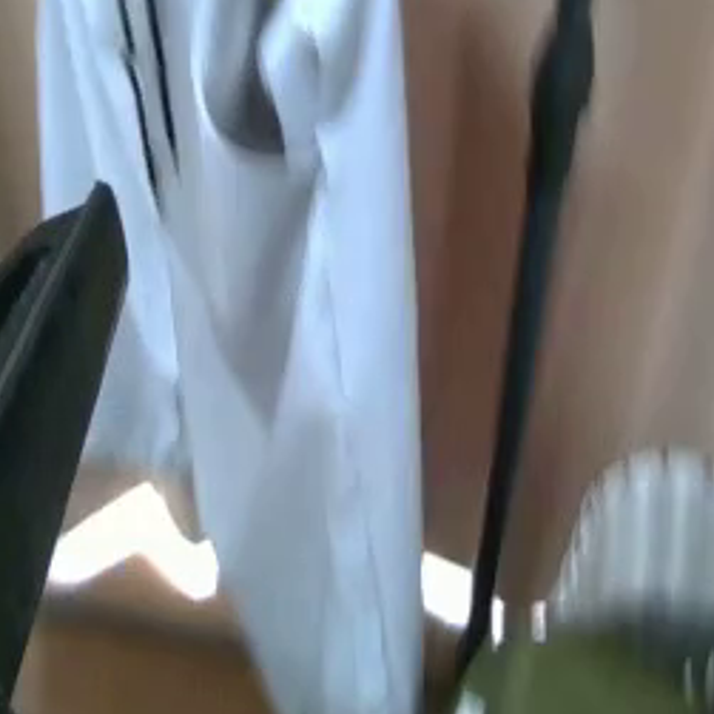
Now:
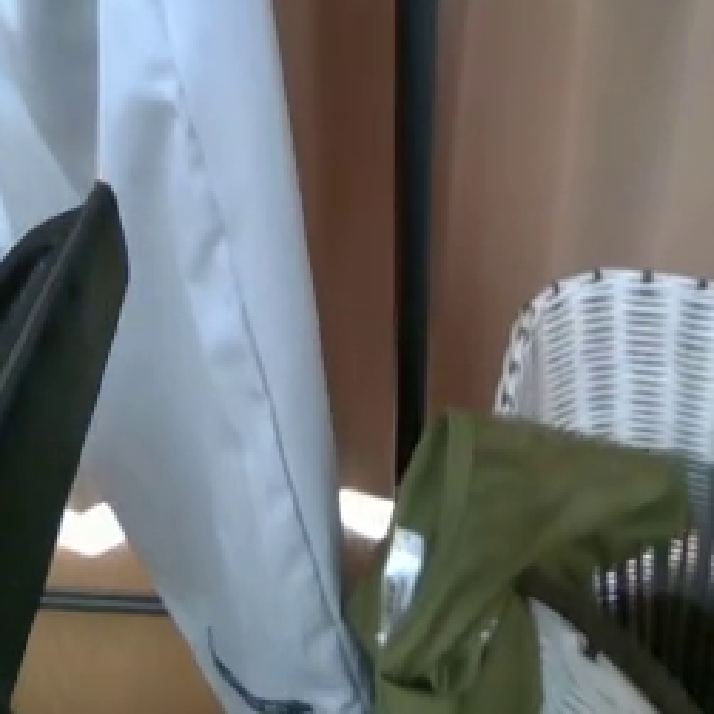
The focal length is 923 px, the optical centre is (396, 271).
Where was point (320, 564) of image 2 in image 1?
[401, 708]
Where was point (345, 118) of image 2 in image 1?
[465, 287]
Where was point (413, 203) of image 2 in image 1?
[510, 418]
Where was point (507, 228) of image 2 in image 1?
[594, 389]
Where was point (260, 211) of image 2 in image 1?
[392, 484]
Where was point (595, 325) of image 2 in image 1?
[656, 502]
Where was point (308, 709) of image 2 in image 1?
out of view
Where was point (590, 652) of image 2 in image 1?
out of view
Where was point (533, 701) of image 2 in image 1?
out of view
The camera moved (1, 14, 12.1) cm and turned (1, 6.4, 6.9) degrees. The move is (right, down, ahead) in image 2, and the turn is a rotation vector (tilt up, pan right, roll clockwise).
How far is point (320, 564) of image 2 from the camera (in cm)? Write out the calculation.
In image 1: (401, 708)
Lens distortion: small
With the camera's turn undone = (401, 708) rotated by (-1, -6.4, -6.9) degrees = (352, 731)
Parallax in y = 731 - 564 = 167 px
Pixels from centre = 731 - 271 = 460 px
Depth = (focal length × move down - pixels from centre × move ahead) / parallax = (923 × 14 - 460 × 12.1) / 167 = (12922 - 5566) / 167 = 7356 / 167 = 44.0 cm
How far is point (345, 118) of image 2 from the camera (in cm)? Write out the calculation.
In image 1: (465, 287)
Lens distortion: small
With the camera's turn undone = (465, 287) rotated by (-1, -6.4, -6.9) degrees = (364, 301)
Parallax in y = 301 - 118 = 183 px
Pixels from centre = 301 - 271 = 30 px
Depth = (focal length × move down - pixels from centre × move ahead) / parallax = (923 × 14 - 30 × 12.1) / 183 = (12922 - 363) / 183 = 12559 / 183 = 68.6 cm
